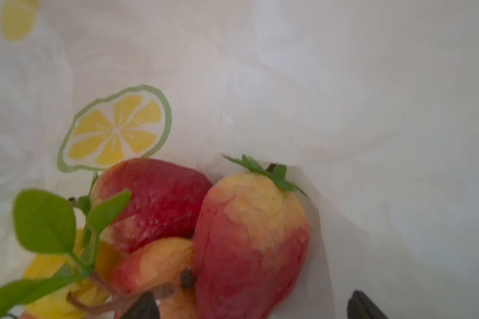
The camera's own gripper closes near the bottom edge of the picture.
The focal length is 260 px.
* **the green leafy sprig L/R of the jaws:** left
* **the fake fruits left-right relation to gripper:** left
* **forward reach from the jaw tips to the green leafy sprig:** 2.5 cm
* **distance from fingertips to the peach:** 5.5 cm
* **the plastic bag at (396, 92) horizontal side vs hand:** right
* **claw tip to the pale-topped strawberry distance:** 1.7 cm
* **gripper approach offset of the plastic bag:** 8.7 cm
